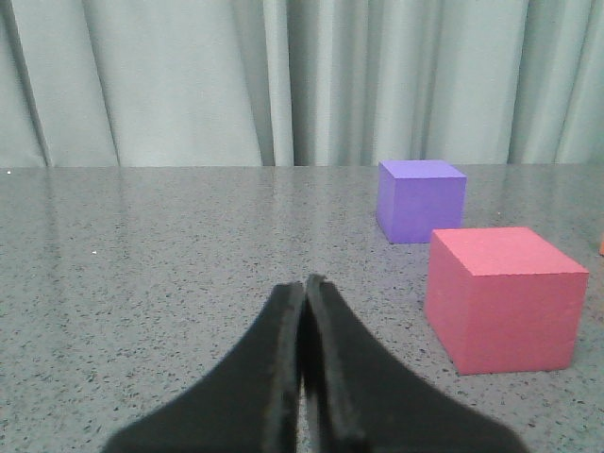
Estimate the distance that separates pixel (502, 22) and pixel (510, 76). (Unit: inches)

approx 2.8 inches

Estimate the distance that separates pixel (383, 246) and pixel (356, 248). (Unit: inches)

approx 1.0 inches

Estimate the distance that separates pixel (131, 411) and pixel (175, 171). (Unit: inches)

approx 17.3 inches

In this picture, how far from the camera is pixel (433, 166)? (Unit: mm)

Pixel (433, 166) sits about 422 millimetres away.

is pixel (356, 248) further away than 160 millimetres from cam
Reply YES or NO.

YES

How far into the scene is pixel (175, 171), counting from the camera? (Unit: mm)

It's about 626 millimetres away.

